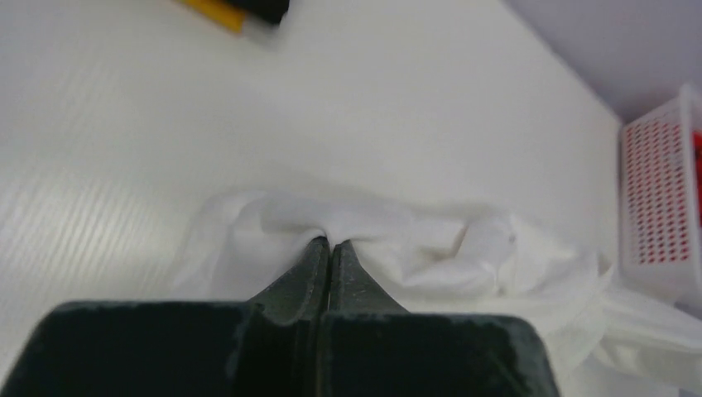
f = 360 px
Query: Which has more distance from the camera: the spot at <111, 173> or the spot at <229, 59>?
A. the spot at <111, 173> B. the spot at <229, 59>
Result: B
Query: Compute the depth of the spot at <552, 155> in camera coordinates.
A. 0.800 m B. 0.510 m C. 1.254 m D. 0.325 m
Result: B
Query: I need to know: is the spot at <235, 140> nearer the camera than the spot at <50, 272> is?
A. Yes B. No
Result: B
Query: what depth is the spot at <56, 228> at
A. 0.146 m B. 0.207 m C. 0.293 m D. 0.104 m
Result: B
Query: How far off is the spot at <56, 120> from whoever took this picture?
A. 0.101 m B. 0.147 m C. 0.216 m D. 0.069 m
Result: C
